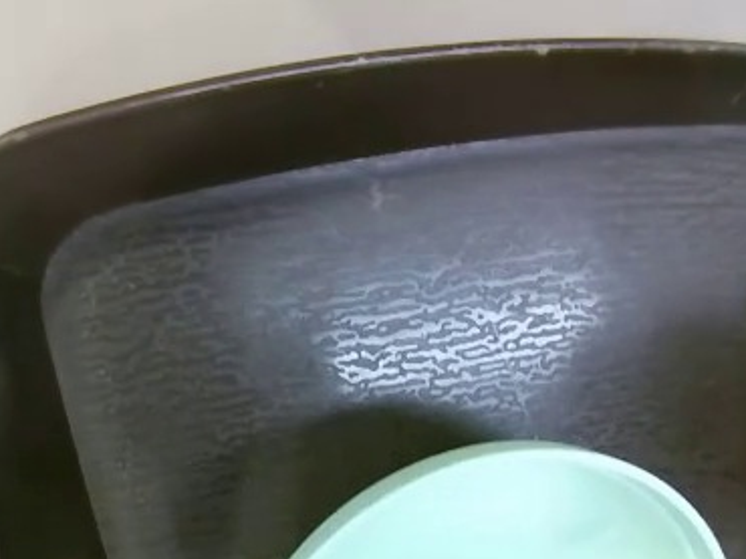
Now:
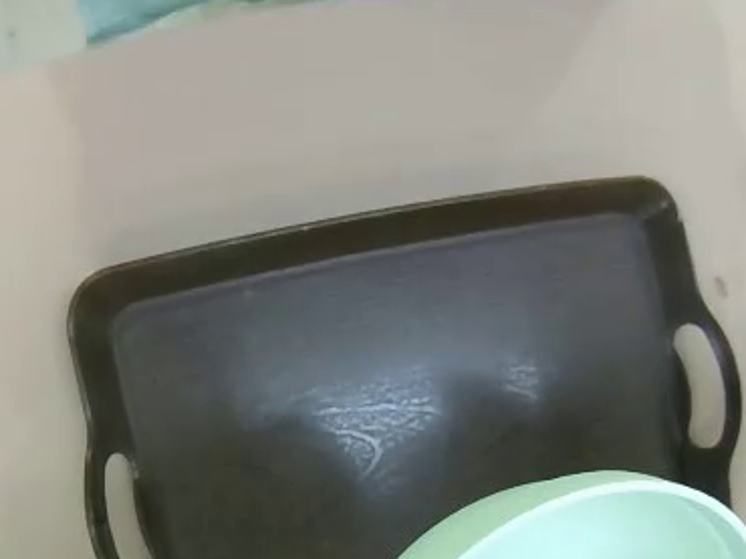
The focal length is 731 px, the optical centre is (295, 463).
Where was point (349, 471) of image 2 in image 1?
out of view
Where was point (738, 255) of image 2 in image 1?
out of view
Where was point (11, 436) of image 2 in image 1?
out of view
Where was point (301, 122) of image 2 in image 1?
out of view
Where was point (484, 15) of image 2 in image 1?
out of view
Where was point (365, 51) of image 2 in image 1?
out of view
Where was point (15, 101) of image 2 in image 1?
out of view
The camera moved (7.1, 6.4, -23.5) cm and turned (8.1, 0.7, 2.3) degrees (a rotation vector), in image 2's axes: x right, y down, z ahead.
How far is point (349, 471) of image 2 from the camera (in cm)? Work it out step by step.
In image 1: out of view, so can't triangulate
Estimated depth: about 43.9 cm
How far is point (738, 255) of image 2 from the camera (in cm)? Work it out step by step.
In image 1: out of view, so can't triangulate
Estimated depth: about 49.1 cm
